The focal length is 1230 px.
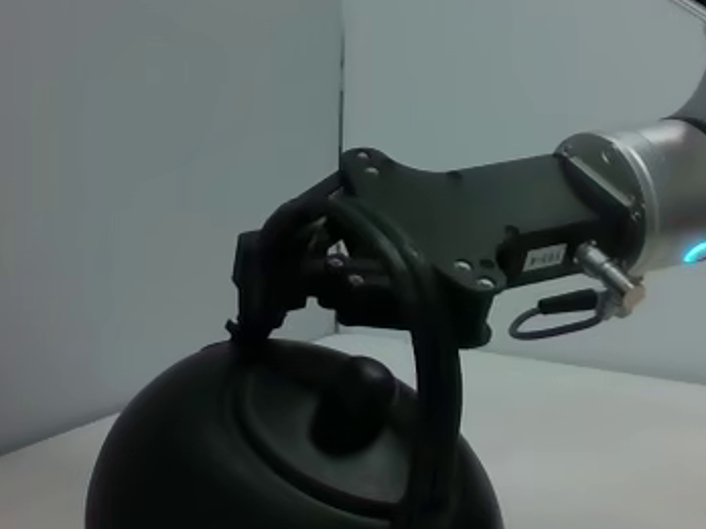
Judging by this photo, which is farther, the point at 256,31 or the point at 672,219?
the point at 256,31

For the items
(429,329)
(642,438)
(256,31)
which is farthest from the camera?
(256,31)

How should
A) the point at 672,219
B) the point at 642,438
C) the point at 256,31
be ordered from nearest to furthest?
1. the point at 672,219
2. the point at 642,438
3. the point at 256,31

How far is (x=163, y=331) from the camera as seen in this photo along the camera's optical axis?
80.6cm

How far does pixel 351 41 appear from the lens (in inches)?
38.33

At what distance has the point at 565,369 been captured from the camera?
922mm

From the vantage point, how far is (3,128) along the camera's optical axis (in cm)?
65.7

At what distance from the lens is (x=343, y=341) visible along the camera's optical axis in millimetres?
986

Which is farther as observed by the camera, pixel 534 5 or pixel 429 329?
pixel 534 5

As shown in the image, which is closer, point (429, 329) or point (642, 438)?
point (429, 329)

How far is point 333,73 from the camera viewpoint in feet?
3.164

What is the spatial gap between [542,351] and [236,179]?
0.270 m

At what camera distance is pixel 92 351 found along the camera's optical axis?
746 mm

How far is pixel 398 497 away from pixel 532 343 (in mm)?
620

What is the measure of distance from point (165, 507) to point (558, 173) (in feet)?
0.602

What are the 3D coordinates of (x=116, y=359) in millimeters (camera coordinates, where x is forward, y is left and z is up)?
(767, 147, -60)

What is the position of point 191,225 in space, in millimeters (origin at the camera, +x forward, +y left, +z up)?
(820, 108, 26)

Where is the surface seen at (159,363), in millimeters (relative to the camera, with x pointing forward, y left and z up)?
(806, 126, -65)

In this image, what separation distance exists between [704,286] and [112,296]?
411 mm

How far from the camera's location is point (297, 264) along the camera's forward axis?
15.17 inches

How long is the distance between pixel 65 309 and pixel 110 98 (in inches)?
5.09

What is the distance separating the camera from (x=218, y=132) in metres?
0.835

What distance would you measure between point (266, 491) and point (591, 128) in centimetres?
61.4
